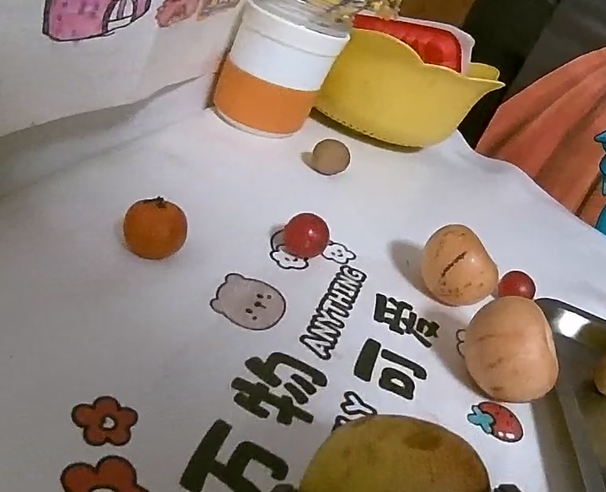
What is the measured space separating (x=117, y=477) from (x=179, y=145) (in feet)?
0.840

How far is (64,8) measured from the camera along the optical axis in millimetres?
232

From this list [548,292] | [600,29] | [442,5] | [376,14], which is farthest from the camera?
[600,29]

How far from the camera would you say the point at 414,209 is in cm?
43.5

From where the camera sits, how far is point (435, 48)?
485 mm

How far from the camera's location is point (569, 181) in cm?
87.0

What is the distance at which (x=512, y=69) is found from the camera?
0.827 m

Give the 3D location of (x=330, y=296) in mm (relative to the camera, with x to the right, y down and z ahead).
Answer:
(14, 25, 290)

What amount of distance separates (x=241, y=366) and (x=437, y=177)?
1.143 ft

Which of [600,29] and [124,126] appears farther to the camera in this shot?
[600,29]

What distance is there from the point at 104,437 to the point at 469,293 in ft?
0.695

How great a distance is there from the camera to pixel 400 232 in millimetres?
388

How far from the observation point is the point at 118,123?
1.115ft

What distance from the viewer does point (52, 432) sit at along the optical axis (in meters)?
0.165

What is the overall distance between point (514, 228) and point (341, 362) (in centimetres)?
30.4

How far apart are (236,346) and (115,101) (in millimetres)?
159

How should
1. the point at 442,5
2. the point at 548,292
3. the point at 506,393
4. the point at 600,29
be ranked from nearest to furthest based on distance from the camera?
the point at 506,393 < the point at 548,292 < the point at 442,5 < the point at 600,29

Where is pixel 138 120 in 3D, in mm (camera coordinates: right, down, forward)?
(-107, -84, 363)

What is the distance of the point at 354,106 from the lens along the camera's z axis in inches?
19.56

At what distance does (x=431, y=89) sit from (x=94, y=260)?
330 millimetres

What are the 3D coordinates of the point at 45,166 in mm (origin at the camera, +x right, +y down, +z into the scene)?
(-134, -46, 281)

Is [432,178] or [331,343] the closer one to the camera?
[331,343]

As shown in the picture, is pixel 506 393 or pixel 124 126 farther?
pixel 124 126
